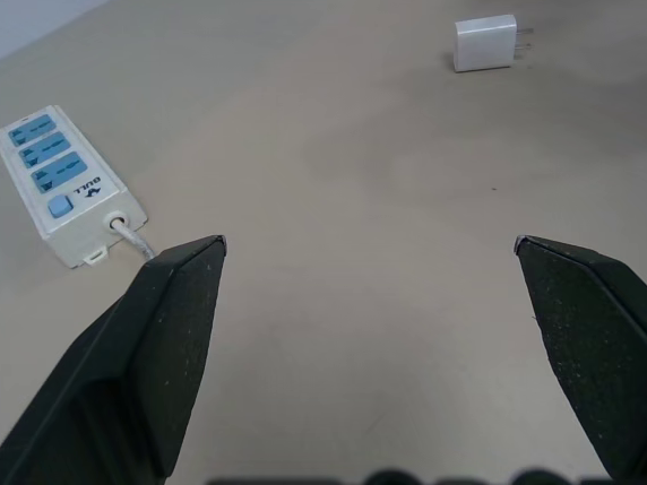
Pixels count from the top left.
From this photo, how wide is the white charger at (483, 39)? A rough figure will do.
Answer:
4 centimetres, roughly.
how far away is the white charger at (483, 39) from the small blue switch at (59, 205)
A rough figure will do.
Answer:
Roughly 31 centimetres in a straight line.
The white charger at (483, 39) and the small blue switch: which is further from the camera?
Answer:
The white charger is the farther one.
